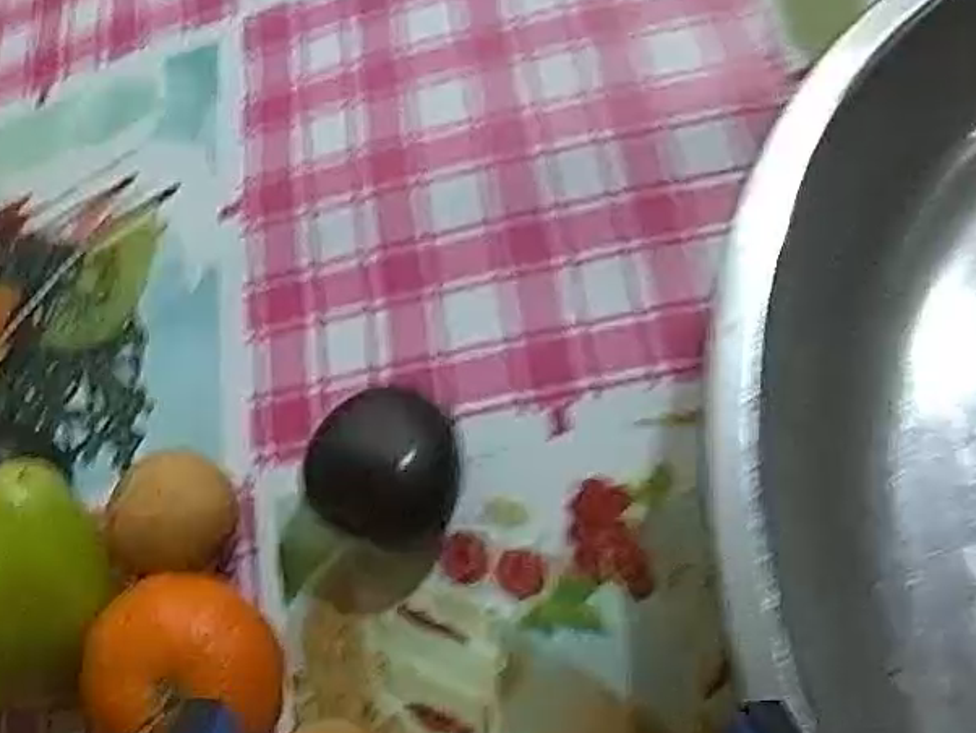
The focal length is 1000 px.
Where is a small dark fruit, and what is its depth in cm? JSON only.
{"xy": [383, 458], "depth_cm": 16.7}
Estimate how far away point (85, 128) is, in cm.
23.9
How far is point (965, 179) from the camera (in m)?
0.171
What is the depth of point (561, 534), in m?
0.179
